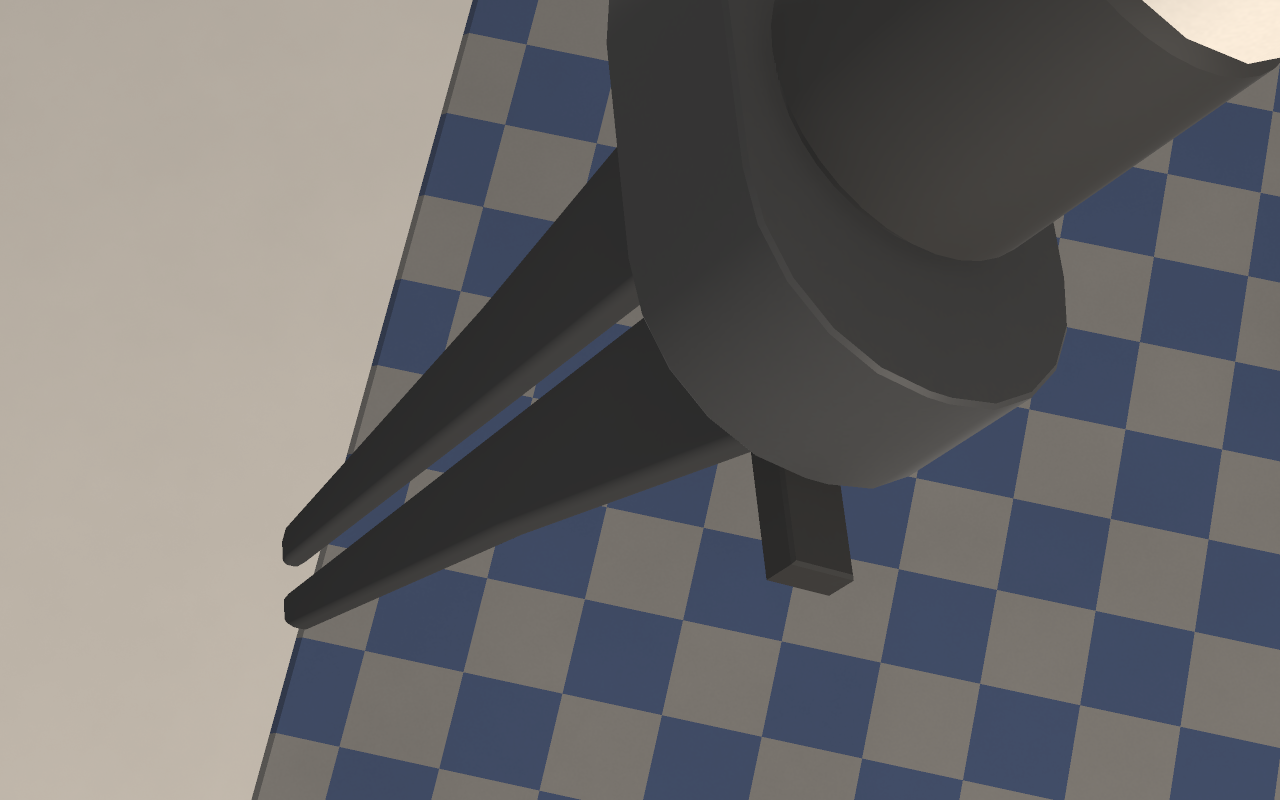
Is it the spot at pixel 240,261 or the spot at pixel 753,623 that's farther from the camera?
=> the spot at pixel 240,261
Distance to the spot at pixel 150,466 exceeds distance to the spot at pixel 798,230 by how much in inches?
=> about 47.6 inches
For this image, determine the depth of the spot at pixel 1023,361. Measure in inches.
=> about 14.5 inches
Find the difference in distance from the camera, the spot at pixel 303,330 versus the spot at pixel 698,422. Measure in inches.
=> about 47.4 inches
